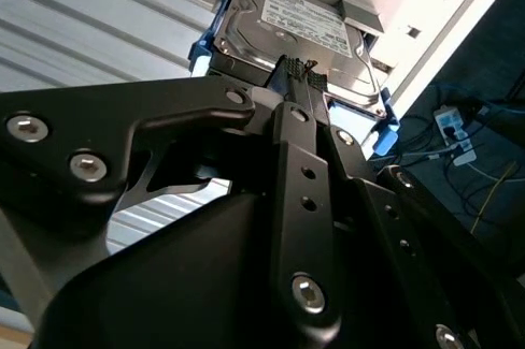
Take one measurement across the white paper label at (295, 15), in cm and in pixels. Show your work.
Physical size: about 6.1 cm
Edge pixels: (265, 2), (348, 38)
Apparent size = sqrt((348 - 265)^2 + (38 - 2)^2) = 90 px
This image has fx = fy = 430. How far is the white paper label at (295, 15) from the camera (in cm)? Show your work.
Distance = focal length * physical size / apparent size = 430 * 6.1 / 90 = 29.1 cm
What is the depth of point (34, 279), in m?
0.064
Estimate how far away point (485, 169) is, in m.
1.392
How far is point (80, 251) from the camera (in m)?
0.069
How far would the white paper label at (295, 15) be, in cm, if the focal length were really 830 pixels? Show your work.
Distance = focal length * physical size / apparent size = 830 * 6.1 / 90 = 56.3 cm
